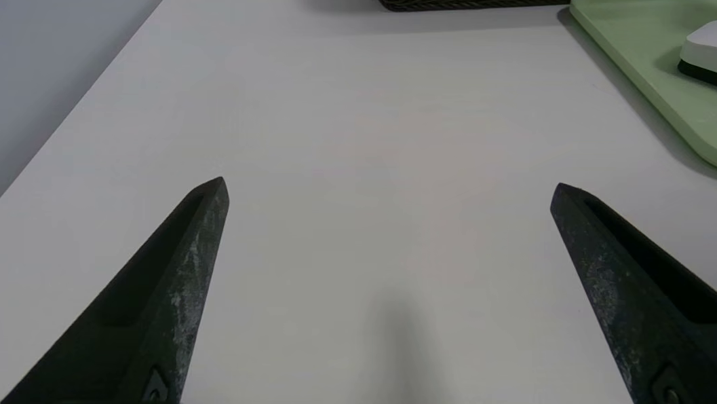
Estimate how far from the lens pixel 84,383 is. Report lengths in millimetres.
62 millimetres
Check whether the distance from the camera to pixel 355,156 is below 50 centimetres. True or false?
True
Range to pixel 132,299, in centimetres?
7.7 centimetres
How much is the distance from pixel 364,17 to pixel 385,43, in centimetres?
6.1 centimetres
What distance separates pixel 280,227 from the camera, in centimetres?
23.7 centimetres
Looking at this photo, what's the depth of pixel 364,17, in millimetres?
432 millimetres
